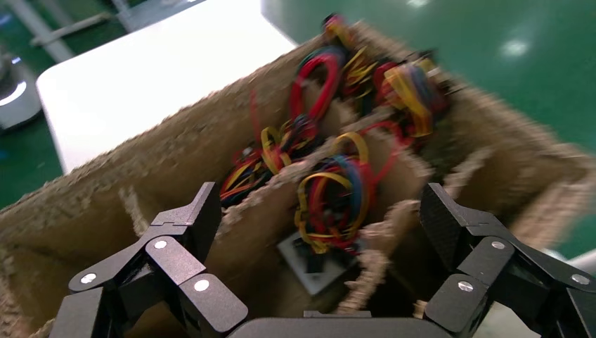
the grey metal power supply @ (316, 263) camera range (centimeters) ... 33.8
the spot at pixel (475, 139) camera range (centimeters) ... 26.6
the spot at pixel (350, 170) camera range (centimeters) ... 26.9
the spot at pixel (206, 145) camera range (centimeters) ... 29.8
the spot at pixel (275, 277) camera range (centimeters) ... 35.0
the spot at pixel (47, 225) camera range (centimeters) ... 26.0
